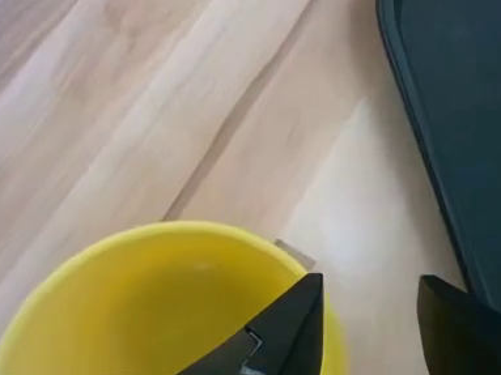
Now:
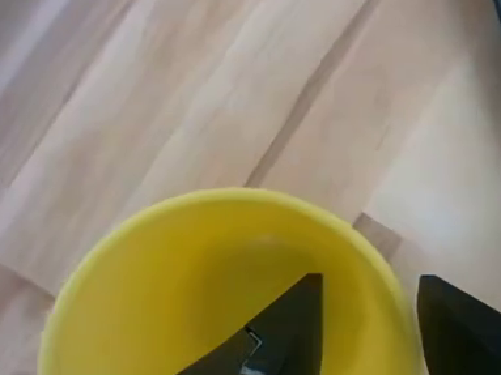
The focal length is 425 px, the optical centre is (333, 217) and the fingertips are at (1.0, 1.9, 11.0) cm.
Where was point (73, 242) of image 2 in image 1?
out of view
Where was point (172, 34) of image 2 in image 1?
[87, 70]
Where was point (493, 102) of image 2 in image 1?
[390, 139]
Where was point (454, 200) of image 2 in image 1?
[359, 225]
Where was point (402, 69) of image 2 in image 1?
[311, 109]
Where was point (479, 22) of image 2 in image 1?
[377, 74]
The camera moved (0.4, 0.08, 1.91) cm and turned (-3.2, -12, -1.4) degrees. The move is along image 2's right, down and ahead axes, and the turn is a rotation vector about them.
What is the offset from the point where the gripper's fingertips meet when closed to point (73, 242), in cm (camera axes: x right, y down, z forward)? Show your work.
Same point in image 1: out of view, so can't triangulate
Estimated depth ≈ 19.1 cm
Right of the camera = (x − centre x) × depth / focal length = (73 − 333) × 19.1 / 425 = -11.7 cm
Down from the camera = (y − centre y) × depth / focal length = (242 − 217) × 19.1 / 425 = 1.1 cm
From the fingertips = (right, down, depth) − fingertips = (-11.7, 1.1, 19.1) − (1.0, 1.9, 11.0) = (-12.7, -0.8, 8.1) cm
If I closed now, would that point be between the fingertips? no
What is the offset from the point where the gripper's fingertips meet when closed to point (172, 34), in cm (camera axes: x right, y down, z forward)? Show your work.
Same point in image 1: (87, 70)
Lens distortion: small
Without the rotation = (87, 70) rotated by (3.2, 12, 1.4) degrees = (194, 53)
Parallax in x = 194 − 172 = 22 px
Pixels from centre = 194 − 333 = -139 px
Depth = (focal length × move right − pixels from centre × move ahead) / parallax = (425 × 0.4 − (-139) × 1.91) / 22 = (170 − (-265.49)) / 22 = 435.49 / 22 = 19.8 cm
Right of the camera = (x − centre x) × depth / focal length = (172 − 333) × 19.8 / 425 = -7.5 cm
Down from the camera = (y − centre y) × depth / focal length = (34 − 217) × 19.8 / 425 = -8.5 cm
From the fingertips = (right, down, depth) − fingertips = (-7.5, -8.5, 19.8) − (1.0, 1.9, 11.0) = (-8.5, -10.4, 8.8) cm
If I closed now, would that point be between the fingertips? no
